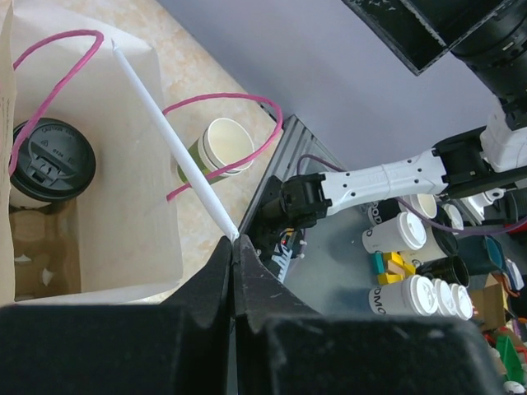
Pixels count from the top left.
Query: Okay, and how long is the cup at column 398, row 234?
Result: ~13.9 cm
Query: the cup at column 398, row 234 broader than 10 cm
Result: No
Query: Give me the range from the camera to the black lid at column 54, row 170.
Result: ~36.0 cm
